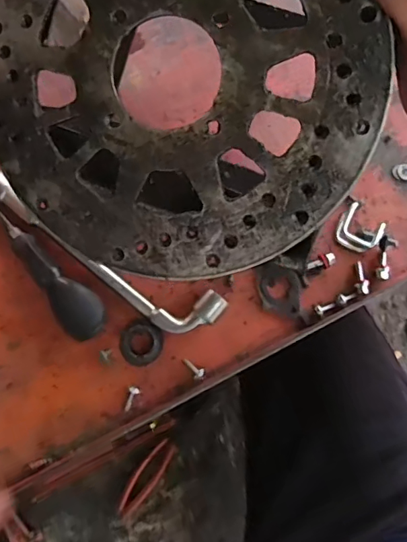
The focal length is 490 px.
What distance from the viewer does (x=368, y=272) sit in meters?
0.418

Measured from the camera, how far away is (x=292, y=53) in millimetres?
223

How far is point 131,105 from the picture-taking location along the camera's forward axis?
45.1cm

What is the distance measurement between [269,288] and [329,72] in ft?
0.748

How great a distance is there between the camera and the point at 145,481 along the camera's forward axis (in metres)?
0.794

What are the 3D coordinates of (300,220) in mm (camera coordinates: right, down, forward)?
(48, -26, 245)

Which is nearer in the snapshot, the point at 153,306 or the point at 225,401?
the point at 153,306

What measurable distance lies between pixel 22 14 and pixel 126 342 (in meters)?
0.255

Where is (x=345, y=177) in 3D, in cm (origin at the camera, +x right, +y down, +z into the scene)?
(6.9, -4.6, 23.6)

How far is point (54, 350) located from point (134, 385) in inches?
2.82

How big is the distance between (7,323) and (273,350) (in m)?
0.222

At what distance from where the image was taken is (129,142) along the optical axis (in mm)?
249

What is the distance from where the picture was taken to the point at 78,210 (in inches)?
10.46

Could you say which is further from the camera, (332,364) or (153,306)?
(332,364)

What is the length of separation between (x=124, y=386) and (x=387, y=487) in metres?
0.275

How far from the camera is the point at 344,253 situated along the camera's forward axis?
428 mm

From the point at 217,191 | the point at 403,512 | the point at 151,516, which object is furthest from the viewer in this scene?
the point at 151,516

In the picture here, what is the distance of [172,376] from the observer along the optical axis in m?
0.412

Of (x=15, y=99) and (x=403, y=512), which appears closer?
(x=15, y=99)

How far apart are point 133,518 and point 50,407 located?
0.456 m

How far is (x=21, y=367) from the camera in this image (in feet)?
1.354

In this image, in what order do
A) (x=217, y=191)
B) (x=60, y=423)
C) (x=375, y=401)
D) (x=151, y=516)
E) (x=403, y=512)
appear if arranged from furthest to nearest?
(x=151, y=516), (x=375, y=401), (x=403, y=512), (x=60, y=423), (x=217, y=191)

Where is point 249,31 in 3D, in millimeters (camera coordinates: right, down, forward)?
(23, -118, 223)
